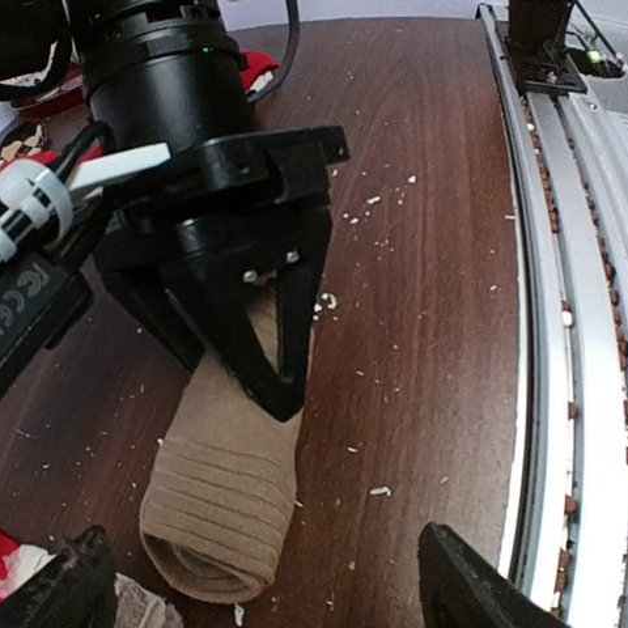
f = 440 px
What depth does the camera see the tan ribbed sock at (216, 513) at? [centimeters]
13.7 cm

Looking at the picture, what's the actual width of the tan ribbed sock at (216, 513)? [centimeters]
5.2 cm

